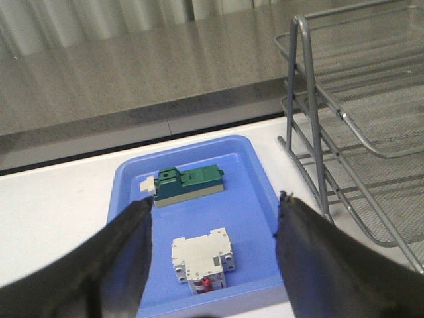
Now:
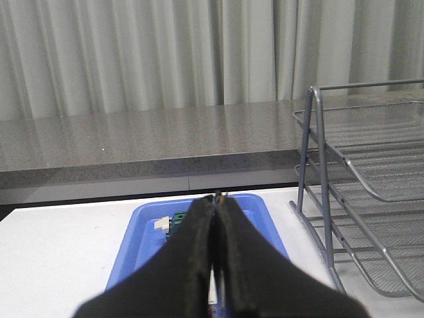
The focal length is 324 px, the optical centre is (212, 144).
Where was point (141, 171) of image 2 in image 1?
[115, 123]
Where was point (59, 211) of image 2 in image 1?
[37, 175]
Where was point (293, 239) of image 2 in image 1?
[284, 181]
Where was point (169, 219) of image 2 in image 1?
[155, 178]
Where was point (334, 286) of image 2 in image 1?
hidden
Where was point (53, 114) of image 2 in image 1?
[5, 55]
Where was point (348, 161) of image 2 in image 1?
[344, 114]
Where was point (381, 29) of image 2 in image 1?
out of view
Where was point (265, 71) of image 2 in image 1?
out of view
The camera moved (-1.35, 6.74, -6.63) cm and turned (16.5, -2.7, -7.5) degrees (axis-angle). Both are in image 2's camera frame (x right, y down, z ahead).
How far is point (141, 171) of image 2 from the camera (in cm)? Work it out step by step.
Match in image 1: (115, 123)
Lens distortion: small
Without the rotation = (115, 123) rotated by (-16.5, 2.7, 7.5) degrees = (127, 205)
Disparity in y = 205 - 171 = 34 px
Pixels from centre = 205 - 144 = 61 px
Depth = (focal length * move down - pixels from centre * move ahead) / disparity = (324 * 6.74 - 61 * (-6.63)) / 34 = (2183.76 - (-404.43)) / 34 = 2588.19 / 34 = 76.1 cm
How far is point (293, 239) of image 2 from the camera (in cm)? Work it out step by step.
Match in image 1: (284, 181)
Lens distortion: small
Without the rotation = (284, 181) rotated by (-16.5, 2.7, 7.5) degrees = (295, 294)
Disparity in y = 294 - 239 = 55 px
Pixels from centre = 294 - 144 = 150 px
Depth = (focal length * move down - pixels from centre * move ahead) / disparity = (324 * 6.74 - 150 * (-6.63)) / 55 = (2183.76 - (-994.5)) / 55 = 3178.26 / 55 = 57.8 cm
